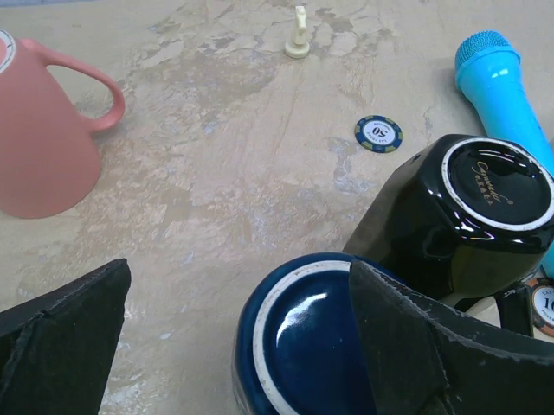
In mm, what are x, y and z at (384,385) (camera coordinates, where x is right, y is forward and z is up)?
(31, 110, -52)

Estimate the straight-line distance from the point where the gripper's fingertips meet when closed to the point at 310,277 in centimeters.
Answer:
3.1

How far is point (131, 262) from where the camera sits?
24.2cm

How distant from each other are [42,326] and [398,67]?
0.368 meters

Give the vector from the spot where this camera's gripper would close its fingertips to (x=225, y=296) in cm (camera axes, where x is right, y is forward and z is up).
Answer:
(-1.8, 8.8, -3.1)

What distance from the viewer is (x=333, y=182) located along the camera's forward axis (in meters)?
0.287

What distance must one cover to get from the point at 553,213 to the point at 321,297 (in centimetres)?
9.6

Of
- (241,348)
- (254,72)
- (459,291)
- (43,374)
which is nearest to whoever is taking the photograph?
(43,374)

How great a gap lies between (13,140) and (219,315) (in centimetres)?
15.8

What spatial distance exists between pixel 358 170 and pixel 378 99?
8.5 centimetres

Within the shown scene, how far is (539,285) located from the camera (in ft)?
0.825

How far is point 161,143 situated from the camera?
0.972 ft

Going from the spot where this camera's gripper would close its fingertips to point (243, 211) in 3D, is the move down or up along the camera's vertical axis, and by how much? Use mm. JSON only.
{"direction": "up", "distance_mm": 23}

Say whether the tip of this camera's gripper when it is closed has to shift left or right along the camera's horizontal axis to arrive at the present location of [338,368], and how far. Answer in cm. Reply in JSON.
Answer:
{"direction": "right", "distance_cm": 3.8}

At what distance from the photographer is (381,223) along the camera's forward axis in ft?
0.603

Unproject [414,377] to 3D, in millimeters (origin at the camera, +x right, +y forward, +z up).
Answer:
(33, 90, -41)

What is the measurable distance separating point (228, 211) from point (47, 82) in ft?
0.455

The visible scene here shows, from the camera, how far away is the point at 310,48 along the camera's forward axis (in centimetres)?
37.2

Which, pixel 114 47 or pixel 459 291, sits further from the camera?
pixel 114 47

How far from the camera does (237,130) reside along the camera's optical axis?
309 millimetres

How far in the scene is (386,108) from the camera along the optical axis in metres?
0.334

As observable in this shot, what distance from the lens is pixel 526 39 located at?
1.327 feet

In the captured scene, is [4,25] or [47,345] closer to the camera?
[47,345]

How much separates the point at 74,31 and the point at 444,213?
1.278 feet

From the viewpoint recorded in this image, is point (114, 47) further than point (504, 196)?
Yes

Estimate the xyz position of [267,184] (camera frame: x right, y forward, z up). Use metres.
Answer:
(-0.008, 0.282, 0.017)

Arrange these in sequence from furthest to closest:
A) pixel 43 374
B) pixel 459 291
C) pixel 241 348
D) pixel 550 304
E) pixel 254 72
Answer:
pixel 254 72 → pixel 550 304 → pixel 459 291 → pixel 241 348 → pixel 43 374
